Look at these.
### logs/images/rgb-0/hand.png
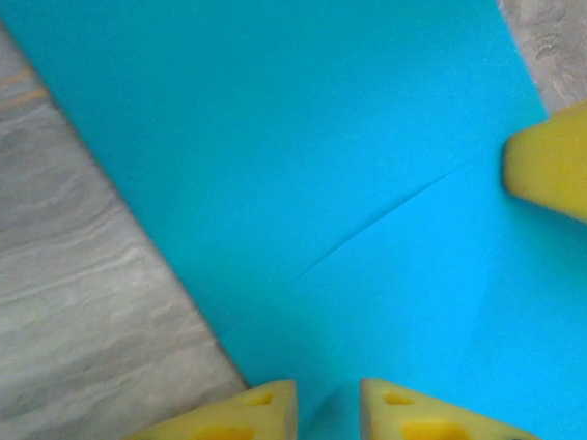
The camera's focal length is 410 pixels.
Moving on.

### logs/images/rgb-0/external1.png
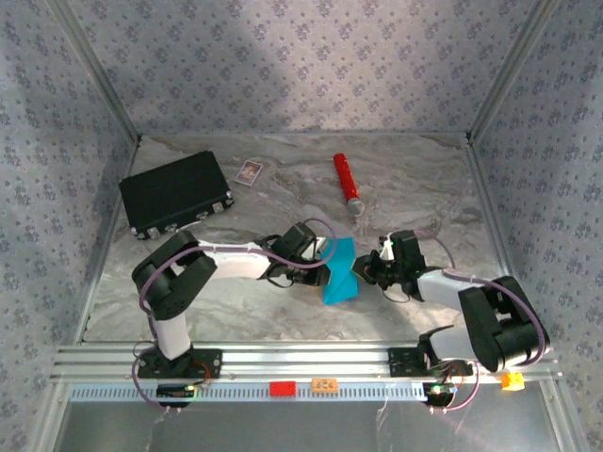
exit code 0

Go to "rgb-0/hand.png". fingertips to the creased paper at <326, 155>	6 centimetres
